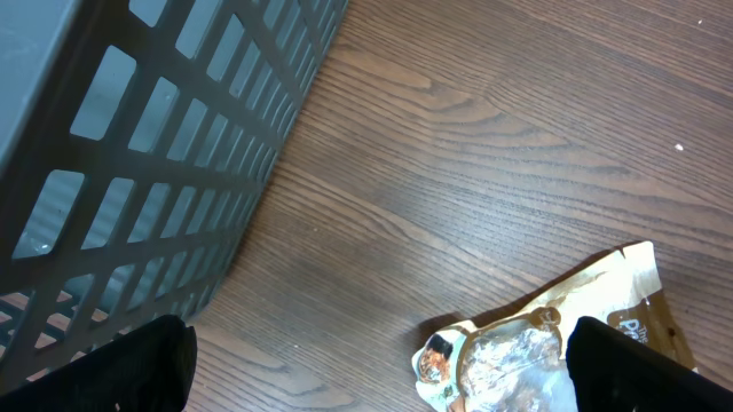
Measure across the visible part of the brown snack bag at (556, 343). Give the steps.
True size ≈ 22.1 cm
Endpoints: (419, 393), (665, 305)
Size in the image = √((665 − 419)² + (393 − 305)²) = 261 px
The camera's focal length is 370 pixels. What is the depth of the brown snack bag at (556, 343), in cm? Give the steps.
Distance from the camera = focal length × true size ÷ size in the image = 370 × 22.1 ÷ 261 = 31.3 cm
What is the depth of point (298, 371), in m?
0.330
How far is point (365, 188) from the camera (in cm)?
33.1
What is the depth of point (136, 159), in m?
0.127
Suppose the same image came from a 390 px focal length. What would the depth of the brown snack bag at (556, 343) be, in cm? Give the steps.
Distance from the camera = focal length × true size ÷ size in the image = 390 × 22.1 ÷ 261 = 33.0 cm
